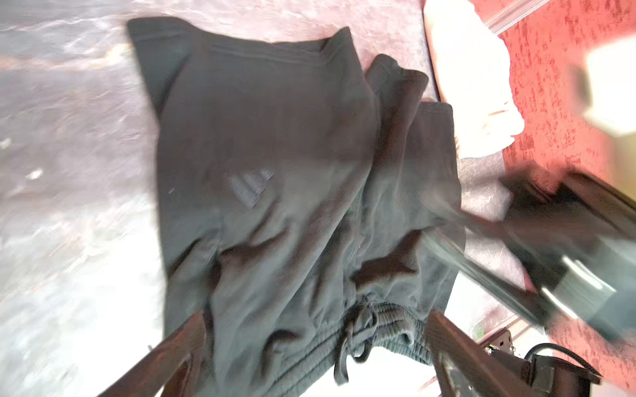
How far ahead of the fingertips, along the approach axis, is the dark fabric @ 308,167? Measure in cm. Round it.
Approx. 21 centimetres.
